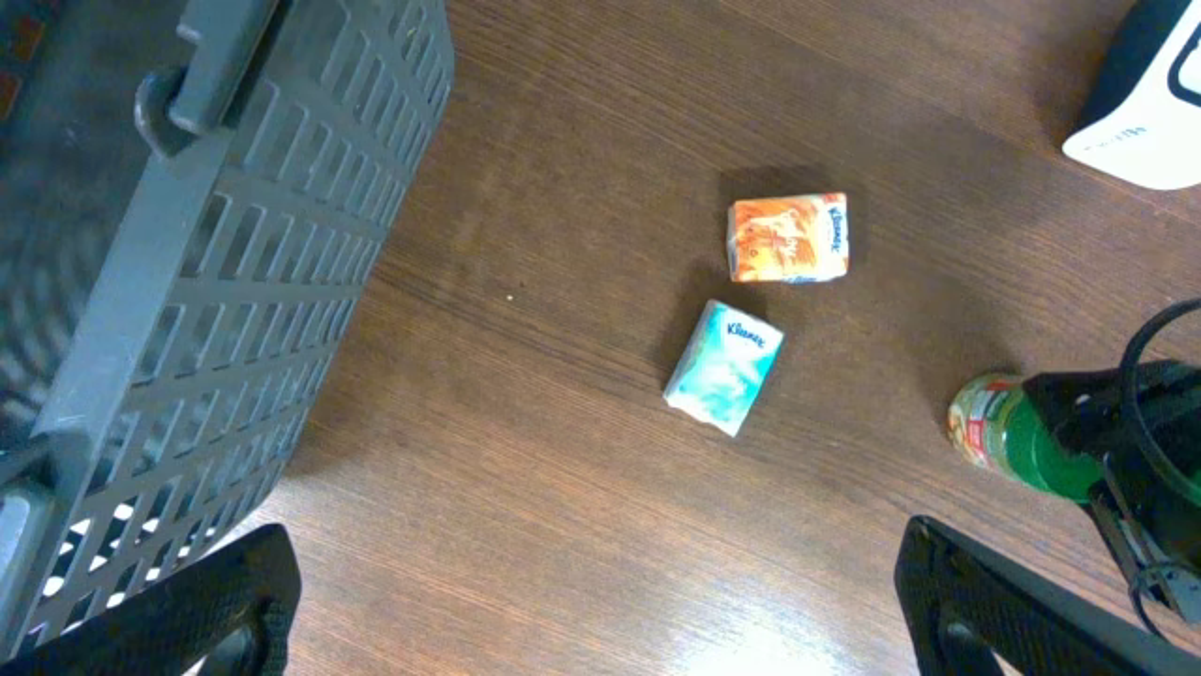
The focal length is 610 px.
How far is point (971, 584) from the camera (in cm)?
7.6
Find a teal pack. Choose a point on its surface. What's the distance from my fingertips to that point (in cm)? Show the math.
Where the fingertips would meet: pixel (596, 555), depth ≈ 9.5 cm
Teal pack: pixel (727, 359), depth ≈ 39.2 cm
Ahead = object depth - fingertip depth = 39.2 - 9.5 = 29.7 cm
Right of the fingertips ≈ 8.1 cm
Down from the fingertips ≈ -2.1 cm
Straight-line distance = sqrt(ahead^2 + right^2 + down^2) = sqrt(29.7^2 + 8.1^2 + (-2.1)^2) = 30.9 cm
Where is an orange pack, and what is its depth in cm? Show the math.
Position in the image: (790, 231)
Opposite edges: (728, 245), (846, 236)
Span in pixels = sqrt((846 - 728)^2 + (245 - 236)^2) = 118 px
Real span ≈ 7.6 cm
Distance = focal length * real span / span in pixels = 610 * 7.6 / 118 = 39.3 cm
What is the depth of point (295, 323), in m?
0.304
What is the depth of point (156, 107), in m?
0.159
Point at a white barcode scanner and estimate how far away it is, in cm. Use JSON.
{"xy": [1136, 138], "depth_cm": 38.2}
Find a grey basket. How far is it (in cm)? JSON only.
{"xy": [169, 348], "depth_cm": 19.5}
